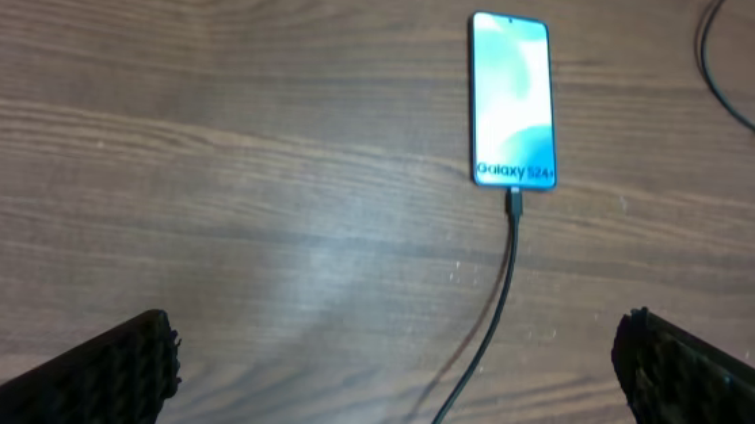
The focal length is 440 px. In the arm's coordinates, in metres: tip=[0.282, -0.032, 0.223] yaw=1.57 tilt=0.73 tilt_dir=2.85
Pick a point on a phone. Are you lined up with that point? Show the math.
Phone: pixel (511, 77)
Where the gripper would land if it went straight down: (304, 303)
Gap right in the picture ≈ 0.165 m
Gap up in the picture ≈ 0.187 m
Picture right, in the arm's axes = (cos(yaw), sin(yaw)) = (cos(1.57), sin(1.57)) = (0.001, 1.000)
Picture up, in the arm's axes = (-sin(yaw), cos(yaw)) = (-1.000, 0.001)
Move = gap right · picture right + gap up · picture up = 0.165 · (0.001, 1.000) + 0.187 · (-1.000, 0.001) = (-0.187, 0.165) m
New position = tip + move = (0.282, -0.032) + (-0.187, 0.165) = (0.095, 0.133) m
Distance to move = √((-0.187)² + 0.165²) = 0.249 m
Lined up (within 0.02 m)? 0.249 ≥ 0.02, so no
